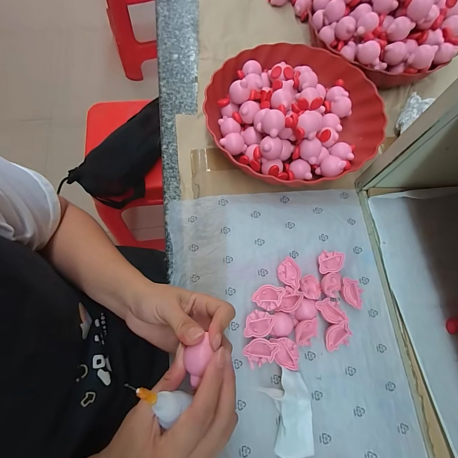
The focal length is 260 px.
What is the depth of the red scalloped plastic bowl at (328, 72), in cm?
37.0
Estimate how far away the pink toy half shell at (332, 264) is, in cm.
32.5
